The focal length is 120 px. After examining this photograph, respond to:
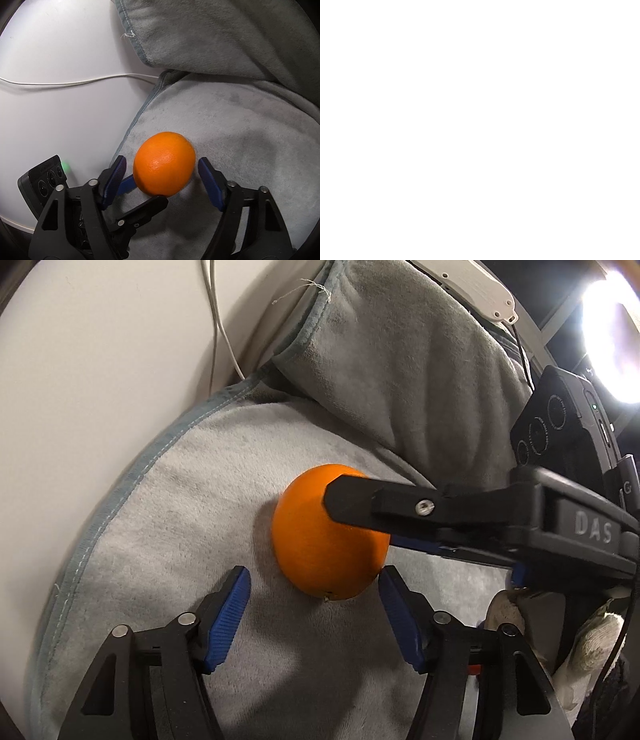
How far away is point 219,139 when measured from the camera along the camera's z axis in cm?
13.2

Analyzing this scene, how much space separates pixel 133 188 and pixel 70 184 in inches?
5.33

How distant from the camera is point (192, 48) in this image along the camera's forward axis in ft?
0.410

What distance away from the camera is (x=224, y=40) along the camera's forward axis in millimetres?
97

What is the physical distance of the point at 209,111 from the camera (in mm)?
152

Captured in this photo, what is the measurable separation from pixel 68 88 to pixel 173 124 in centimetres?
16.5

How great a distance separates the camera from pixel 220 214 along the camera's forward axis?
0.317 feet

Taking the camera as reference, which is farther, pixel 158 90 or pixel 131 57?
pixel 158 90

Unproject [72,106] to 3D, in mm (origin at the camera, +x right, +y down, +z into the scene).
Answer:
(-132, -29, 148)

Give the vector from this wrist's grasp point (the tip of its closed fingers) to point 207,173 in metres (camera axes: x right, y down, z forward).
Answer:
(0.035, 0.001, -0.042)

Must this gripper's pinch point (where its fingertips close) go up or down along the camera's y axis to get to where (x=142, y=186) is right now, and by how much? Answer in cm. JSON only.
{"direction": "down", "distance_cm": 2.1}

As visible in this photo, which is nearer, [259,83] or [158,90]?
[259,83]

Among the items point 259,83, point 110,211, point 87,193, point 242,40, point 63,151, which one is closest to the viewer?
point 87,193

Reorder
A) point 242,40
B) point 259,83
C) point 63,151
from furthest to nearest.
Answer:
point 63,151 > point 259,83 > point 242,40

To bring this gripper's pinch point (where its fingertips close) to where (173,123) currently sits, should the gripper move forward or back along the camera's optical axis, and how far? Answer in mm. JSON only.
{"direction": "forward", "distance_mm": 49}

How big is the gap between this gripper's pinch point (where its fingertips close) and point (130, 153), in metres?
0.094

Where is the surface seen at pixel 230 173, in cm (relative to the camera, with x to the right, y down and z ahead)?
(7.5, 5.1, 11.0)

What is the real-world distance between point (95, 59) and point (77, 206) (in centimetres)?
18.3

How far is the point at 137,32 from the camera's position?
119 mm

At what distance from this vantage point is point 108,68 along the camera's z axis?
0.165m

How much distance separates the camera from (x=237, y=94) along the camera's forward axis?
136 millimetres

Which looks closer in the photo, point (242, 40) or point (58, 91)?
point (242, 40)

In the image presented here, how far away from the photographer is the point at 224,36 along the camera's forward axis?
93 mm

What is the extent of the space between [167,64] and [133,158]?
15.3 centimetres

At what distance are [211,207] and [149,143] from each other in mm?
100

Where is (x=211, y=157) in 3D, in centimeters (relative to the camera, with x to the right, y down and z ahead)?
(5.8, 3.6, 13.0)

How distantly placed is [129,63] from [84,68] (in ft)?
0.252
